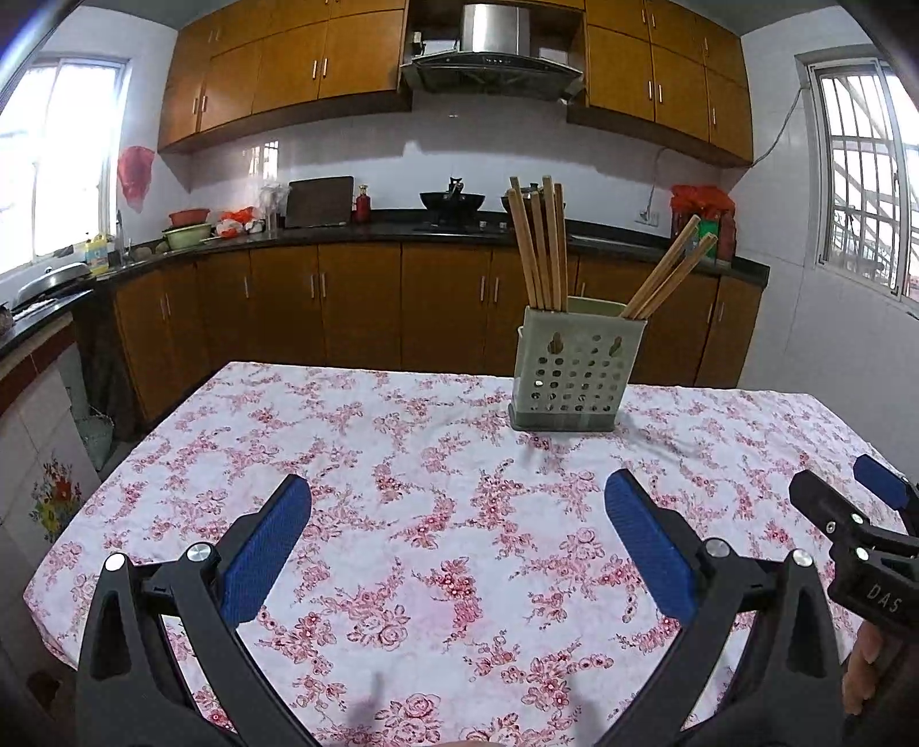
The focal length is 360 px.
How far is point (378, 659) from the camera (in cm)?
15.7
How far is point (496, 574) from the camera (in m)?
0.224
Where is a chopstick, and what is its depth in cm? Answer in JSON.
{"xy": [687, 265], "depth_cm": 27.4}
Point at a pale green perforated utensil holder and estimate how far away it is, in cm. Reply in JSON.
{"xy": [575, 359], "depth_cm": 35.5}
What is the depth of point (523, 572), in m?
0.225
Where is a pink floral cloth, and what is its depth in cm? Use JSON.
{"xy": [460, 589], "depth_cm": 21.0}
